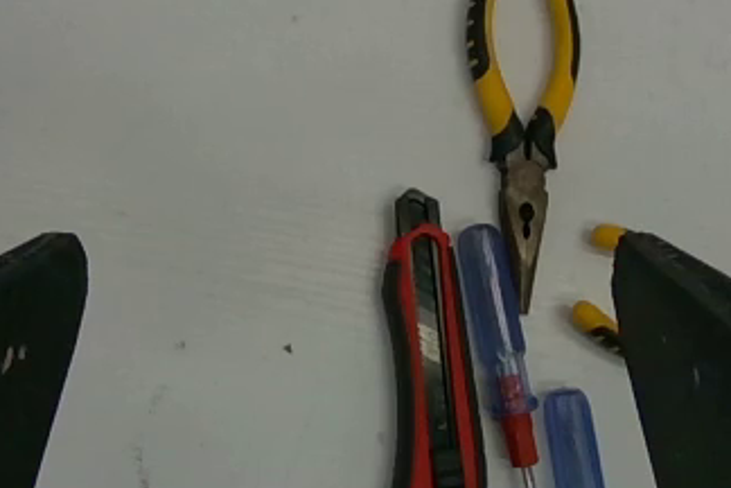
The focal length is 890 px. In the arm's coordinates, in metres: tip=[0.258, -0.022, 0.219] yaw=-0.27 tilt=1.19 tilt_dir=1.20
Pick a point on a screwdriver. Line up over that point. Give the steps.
Screwdriver: pixel (492, 306)
Spot straight below the gripper: (233, 352)
Error right in the image ≈ 0.106 m
Error up in the image ≈ 0.020 m
Image right, in the arm's axes = (cos(yaw), sin(yaw)) = (cos(-0.27), sin(-0.27)) = (0.964, -0.267)
Image up, in the arm's axes = (-sin(yaw), cos(yaw)) = (0.267, 0.964)
Move = error right × image right + error up × image up = 0.106 × (0.964, -0.267) + 0.020 × (0.267, 0.964) = (0.108, -0.009) m
Target = tip + move = (0.258, -0.022) + (0.108, -0.009) = (0.366, -0.031) m
Distance to move = √(0.108² + (-0.009)²) = 0.108 m
Lined up to begin with (within 0.02 m)? 0.108 ≥ 0.02, so no
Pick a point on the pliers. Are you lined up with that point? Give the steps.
Pliers: pixel (522, 147)
Spot straight below the gripper: (233, 352)
Error right in the image ≈ 0.124 m
Error up in the image ≈ 0.092 m
Image right, in the arm's axes = (cos(yaw), sin(yaw)) = (cos(-0.27), sin(-0.27)) = (0.964, -0.267)
Image up, in the arm's axes = (-sin(yaw), cos(yaw)) = (0.267, 0.964)
Move = error right × image right + error up × image up = 0.124 × (0.964, -0.267) + 0.092 × (0.267, 0.964) = (0.144, 0.056) m
Target = tip + move = (0.258, -0.022) + (0.144, 0.056) = (0.402, 0.034) m
Distance to move = √(0.144² + 0.056²) = 0.155 m
Lined up (within 0.02 m)? 0.155 ≥ 0.02, so no
